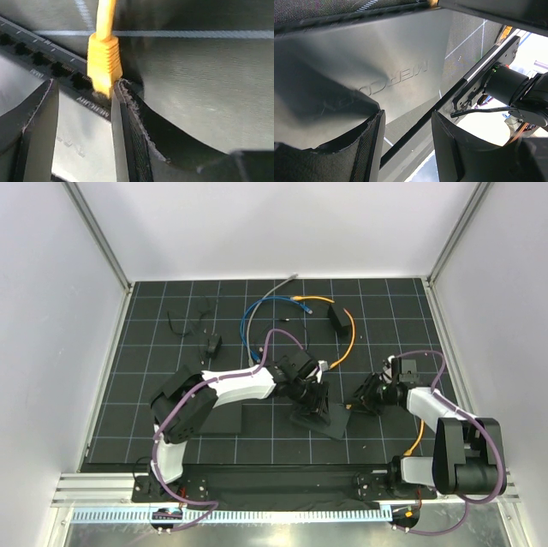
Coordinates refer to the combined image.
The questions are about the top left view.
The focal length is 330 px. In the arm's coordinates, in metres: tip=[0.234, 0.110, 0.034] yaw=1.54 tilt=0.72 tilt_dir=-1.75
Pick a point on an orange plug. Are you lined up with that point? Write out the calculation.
Orange plug: at (104, 65)
Spot straight below the gripper: (93, 77)
Error right in the picture: about 0.005 m
Error up in the picture: about 0.012 m
Picture right, in the arm's axes = (cos(yaw), sin(yaw)) = (cos(1.54), sin(1.54)) = (0.031, 1.000)
Picture up, in the arm's axes = (-sin(yaw), cos(yaw)) = (-1.000, 0.031)
Move = error right * picture right + error up * picture up = 0.005 * (0.031, 1.000) + 0.012 * (-1.000, 0.031) = (-0.012, 0.005) m
New position = tip + move = (0.234, 0.110) + (-0.012, 0.005) = (0.222, 0.115) m
Length of the move = sqrt((-0.012)^2 + 0.005^2) = 0.013 m
Lined up (within 0.02 m)? 0.013 < 0.02, so yes
